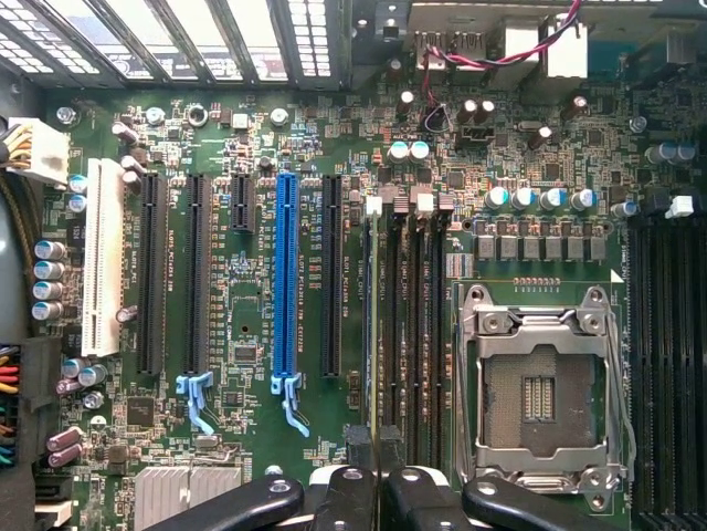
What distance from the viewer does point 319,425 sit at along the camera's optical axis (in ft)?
0.656

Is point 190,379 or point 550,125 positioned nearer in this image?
point 190,379

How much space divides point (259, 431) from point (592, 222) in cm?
18.5

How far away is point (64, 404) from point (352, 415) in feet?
0.436

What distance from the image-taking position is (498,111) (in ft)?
0.680

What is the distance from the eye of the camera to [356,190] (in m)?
0.204

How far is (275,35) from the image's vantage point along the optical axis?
16.3 cm

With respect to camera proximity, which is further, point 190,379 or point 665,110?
point 665,110

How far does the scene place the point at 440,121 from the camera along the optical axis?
195mm

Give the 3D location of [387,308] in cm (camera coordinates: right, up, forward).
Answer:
(1.6, -1.7, 20.0)

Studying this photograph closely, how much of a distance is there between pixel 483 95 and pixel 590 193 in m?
0.067

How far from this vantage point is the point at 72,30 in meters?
0.162

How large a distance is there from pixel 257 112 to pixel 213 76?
0.080 feet

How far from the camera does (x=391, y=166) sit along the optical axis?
0.675 ft

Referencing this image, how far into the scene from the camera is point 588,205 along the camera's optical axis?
199 millimetres

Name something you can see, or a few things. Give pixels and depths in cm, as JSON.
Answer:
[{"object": "processor socket", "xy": [538, 382], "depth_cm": 20.0}]

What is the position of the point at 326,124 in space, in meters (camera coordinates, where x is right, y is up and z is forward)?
(-0.012, 0.069, 0.206)
